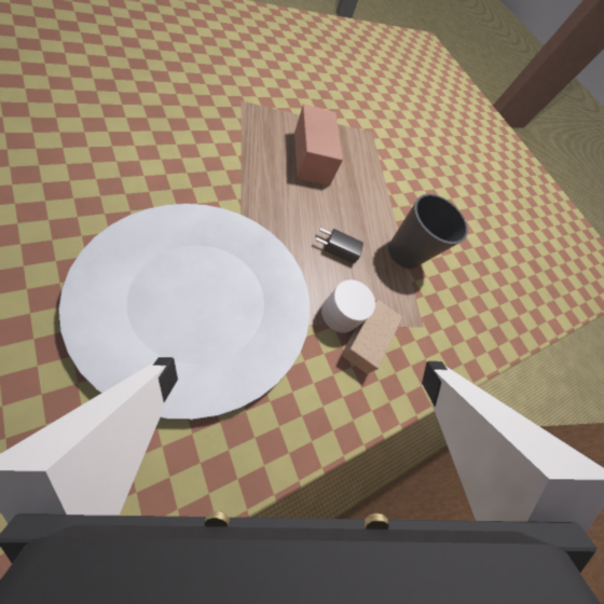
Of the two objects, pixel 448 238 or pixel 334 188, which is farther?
pixel 334 188

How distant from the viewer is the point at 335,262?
417 millimetres

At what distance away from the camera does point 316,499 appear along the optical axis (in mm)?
888

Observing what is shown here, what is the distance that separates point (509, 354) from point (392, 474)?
2.386 feet

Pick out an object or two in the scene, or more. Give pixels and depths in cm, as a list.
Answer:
- plug [342, 245]: 40.6 cm
- box [372, 339]: 35.0 cm
- cylinder [347, 306]: 34.0 cm
- plate [187, 306]: 32.6 cm
- cup [422, 243]: 39.1 cm

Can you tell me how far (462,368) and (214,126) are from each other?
1.639 ft

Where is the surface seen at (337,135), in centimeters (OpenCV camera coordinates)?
(5.3, -25.0, 45.3)

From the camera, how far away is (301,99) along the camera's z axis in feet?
1.808

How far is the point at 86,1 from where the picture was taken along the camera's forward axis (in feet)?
1.607

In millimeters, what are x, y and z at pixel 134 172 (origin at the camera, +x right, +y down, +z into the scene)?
(-212, -164, 382)

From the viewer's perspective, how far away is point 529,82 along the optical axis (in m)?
1.943

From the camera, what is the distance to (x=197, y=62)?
0.509 metres

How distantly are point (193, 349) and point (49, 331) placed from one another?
130 mm

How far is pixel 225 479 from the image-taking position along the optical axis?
0.275m

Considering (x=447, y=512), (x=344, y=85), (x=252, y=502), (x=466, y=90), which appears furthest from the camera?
(x=466, y=90)

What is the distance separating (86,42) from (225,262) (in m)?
0.421

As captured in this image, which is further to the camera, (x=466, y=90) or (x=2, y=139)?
(x=466, y=90)

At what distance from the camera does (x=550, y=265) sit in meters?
0.565
